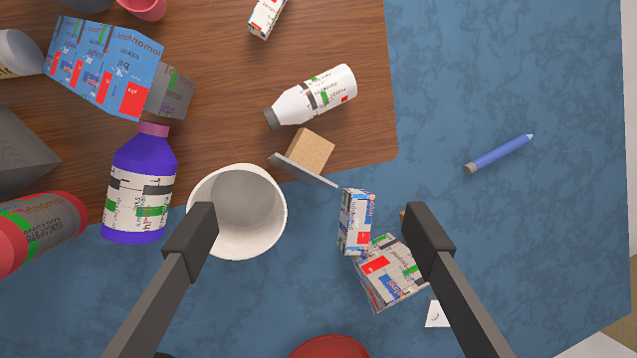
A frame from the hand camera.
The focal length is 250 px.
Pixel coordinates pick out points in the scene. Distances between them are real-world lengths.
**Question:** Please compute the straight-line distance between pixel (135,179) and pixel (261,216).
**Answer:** 158 mm

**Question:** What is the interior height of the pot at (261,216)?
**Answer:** 86 mm

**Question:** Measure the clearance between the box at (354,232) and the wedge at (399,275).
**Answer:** 7 mm

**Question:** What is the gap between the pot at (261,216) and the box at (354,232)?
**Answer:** 97 mm

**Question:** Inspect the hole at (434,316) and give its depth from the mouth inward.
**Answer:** 4 mm

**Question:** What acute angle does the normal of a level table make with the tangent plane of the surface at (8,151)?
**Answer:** 0°

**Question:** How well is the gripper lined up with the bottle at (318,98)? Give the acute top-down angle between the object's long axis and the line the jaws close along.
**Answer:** 27°

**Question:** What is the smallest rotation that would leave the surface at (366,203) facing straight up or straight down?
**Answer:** 0°

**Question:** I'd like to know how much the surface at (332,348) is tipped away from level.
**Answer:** 0°

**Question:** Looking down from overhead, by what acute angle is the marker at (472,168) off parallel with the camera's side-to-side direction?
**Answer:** 25°

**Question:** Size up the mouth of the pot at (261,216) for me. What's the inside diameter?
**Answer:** 100 mm

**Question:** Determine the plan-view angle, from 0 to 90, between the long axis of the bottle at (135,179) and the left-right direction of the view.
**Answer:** 74°

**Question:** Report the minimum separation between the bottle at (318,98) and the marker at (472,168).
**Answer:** 230 mm

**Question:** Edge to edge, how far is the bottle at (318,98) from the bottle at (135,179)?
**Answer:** 110 mm

